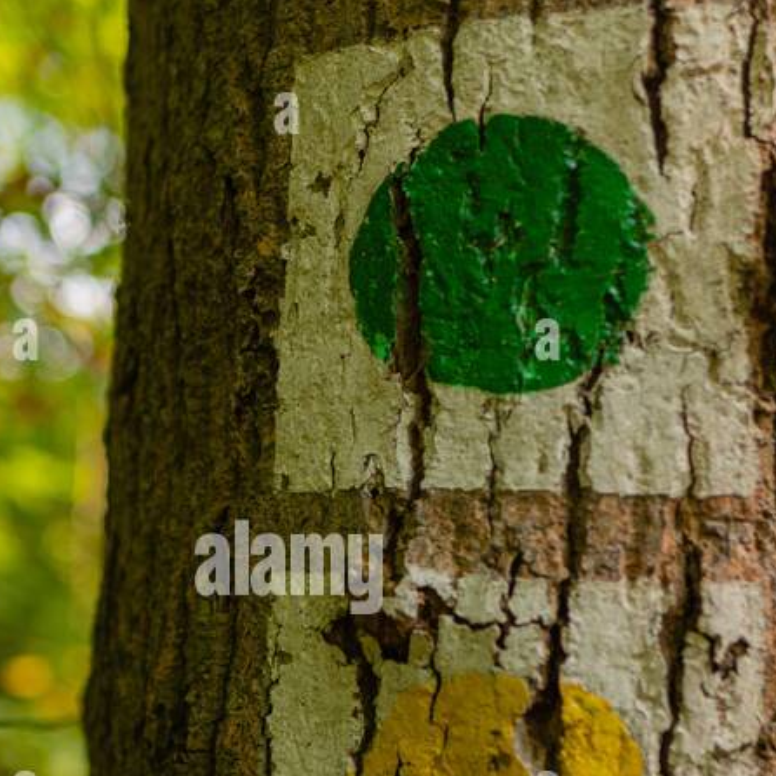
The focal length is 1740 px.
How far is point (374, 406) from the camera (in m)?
0.369
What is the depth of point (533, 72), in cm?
35.8
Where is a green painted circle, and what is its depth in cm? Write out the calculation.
Pixel: (503, 256)
Endpoints: (352, 287), (651, 227)
Size in pixels = sqrt((651 - 352)^2 + (287 - 227)^2) = 305 px
Physical size ≈ 6.3 cm
Distance = focal length * physical size / size in pixels = 1740 * 6.3 / 305 = 35.9 cm
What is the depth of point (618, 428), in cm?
35.2
